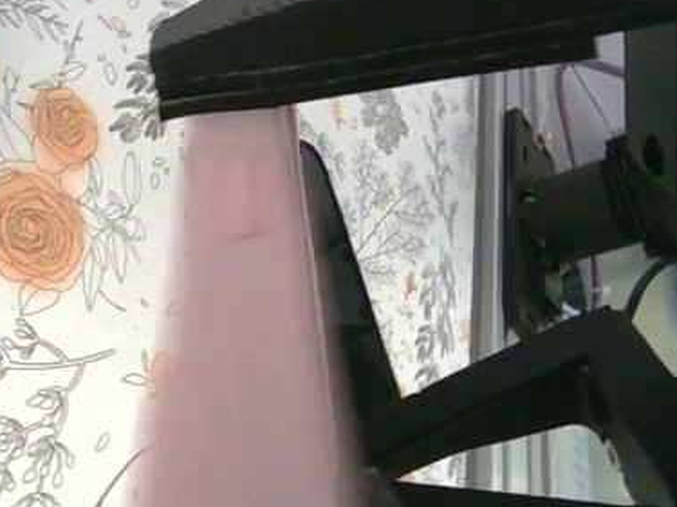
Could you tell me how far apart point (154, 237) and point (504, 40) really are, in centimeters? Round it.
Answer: About 21 cm.
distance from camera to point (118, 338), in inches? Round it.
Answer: About 10 in.
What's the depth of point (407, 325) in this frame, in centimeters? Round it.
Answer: About 40 cm.
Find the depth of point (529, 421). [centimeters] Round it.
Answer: About 16 cm.
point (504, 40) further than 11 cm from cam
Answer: Nope.
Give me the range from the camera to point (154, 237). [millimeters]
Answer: About 272 mm.
